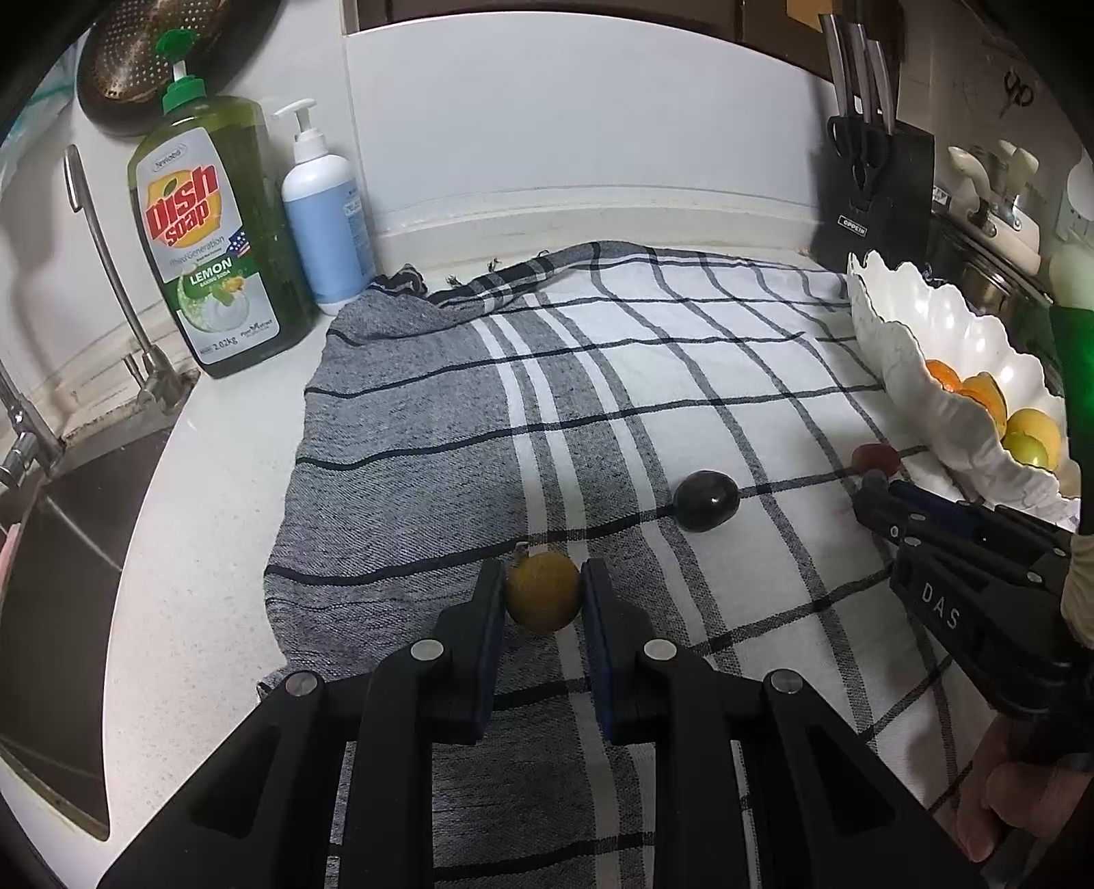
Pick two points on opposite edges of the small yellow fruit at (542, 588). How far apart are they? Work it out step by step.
Actual span: about 2.5 cm
Edges: (542, 545), (542, 634)
Span in pixels = 634 - 545 = 89 px
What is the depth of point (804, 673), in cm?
12.4
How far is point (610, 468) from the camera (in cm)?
19.3
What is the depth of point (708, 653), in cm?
13.5
